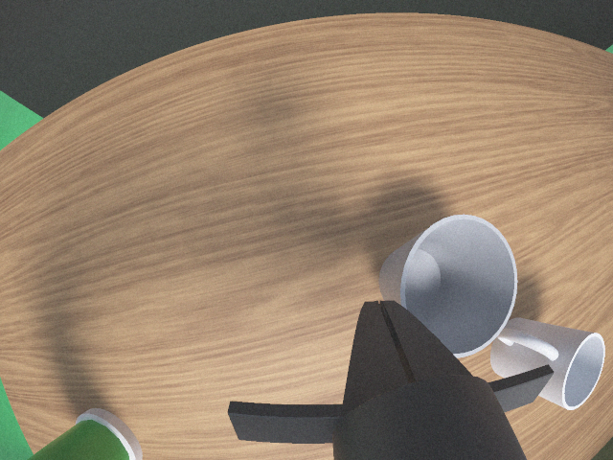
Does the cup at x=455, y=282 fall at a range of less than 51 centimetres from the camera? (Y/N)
Y

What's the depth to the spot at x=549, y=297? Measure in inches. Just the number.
9.9

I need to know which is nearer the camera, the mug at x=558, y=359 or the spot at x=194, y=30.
mug at x=558, y=359

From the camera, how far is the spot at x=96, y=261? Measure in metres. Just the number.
0.243

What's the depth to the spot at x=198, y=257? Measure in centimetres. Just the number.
24.7

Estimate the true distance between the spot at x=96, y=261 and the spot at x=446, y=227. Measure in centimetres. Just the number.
32.5

